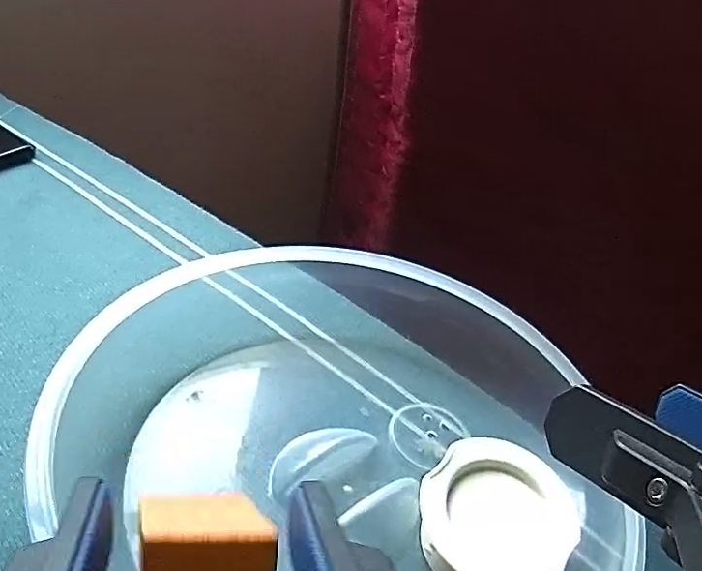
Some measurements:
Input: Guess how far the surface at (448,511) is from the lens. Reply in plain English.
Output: The depth of the surface at (448,511) is 19.2 centimeters.
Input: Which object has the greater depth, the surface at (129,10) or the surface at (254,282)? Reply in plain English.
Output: In this photo, of the surface at (129,10) and the surface at (254,282), the more distant one is the surface at (129,10).
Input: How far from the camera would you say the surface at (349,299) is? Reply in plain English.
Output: As far as I can tell, the surface at (349,299) is 30.9 centimeters from the camera.
